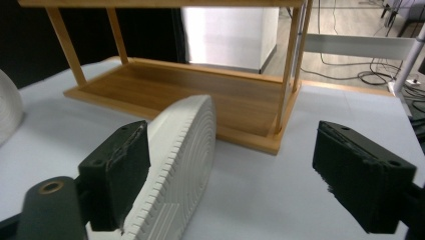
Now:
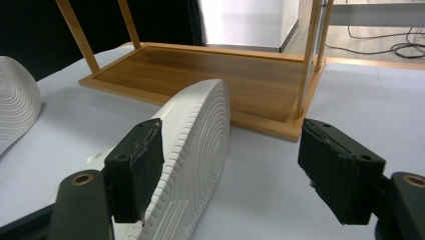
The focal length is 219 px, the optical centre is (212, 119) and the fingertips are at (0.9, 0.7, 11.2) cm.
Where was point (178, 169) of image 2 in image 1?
[173, 173]
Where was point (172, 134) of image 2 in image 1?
[167, 142]
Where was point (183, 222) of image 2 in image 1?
[174, 226]
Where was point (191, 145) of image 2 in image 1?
[184, 152]
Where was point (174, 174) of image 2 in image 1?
[169, 178]
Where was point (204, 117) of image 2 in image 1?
[196, 128]
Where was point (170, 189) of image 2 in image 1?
[165, 191]
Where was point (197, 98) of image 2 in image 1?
[190, 111]
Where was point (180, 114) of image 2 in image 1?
[175, 124]
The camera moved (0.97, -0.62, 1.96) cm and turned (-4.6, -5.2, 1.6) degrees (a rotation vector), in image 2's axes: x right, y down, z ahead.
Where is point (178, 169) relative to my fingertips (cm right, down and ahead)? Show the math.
Same point in image 1: (173, 173)
Lens distortion: small
Without the rotation = (173, 173) rotated by (4.6, 5.2, -1.6) degrees = (195, 155)
Shift in x = 195 - 178 = 17 px
Pixels from centre = 195 - 212 = -17 px
Depth = (focal length * move right - pixels from centre * move ahead) / shift = (219 * 0.97 - (-17) * 1.96) / 17 = (212.43 - (-33.32)) / 17 = 245.75 / 17 = 14.5 cm
Right of the camera = (x - centre x) * depth / focal length = (178 - 212) * 14.5 / 219 = -2.3 cm
Down from the camera = (y - centre y) * depth / focal length = (169 - 119) * 14.5 / 219 = 3.3 cm
From the fingertips = (right, down, depth) - fingertips = (-2.3, 3.3, 14.5) - (0.9, 0.7, 11.2) = (-3.2, 2.6, 3.3) cm
Would the fingertips close on that exact spot? no
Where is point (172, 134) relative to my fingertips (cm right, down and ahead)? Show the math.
Same point in image 1: (167, 142)
Lens distortion: small
Without the rotation = (167, 142) rotated by (4.6, 5.2, -1.6) degrees = (188, 125)
Shift in x = 188 - 172 = 16 px
Pixels from centre = 188 - 212 = -24 px
Depth = (focal length * move right - pixels from centre * move ahead) / shift = (219 * 0.97 - (-24) * 1.96) / 16 = (212.43 - (-47.04)) / 16 = 259.47 / 16 = 16.2 cm
Right of the camera = (x - centre x) * depth / focal length = (172 - 212) * 16.2 / 219 = -3.0 cm
Down from the camera = (y - centre y) * depth / focal length = (134 - 119) * 16.2 / 219 = 1.1 cm
From the fingertips = (right, down, depth) - fingertips = (-3.0, 1.1, 16.2) - (0.9, 0.7, 11.2) = (-3.9, 0.4, 5.0) cm
Would the fingertips close on that exact spot? no
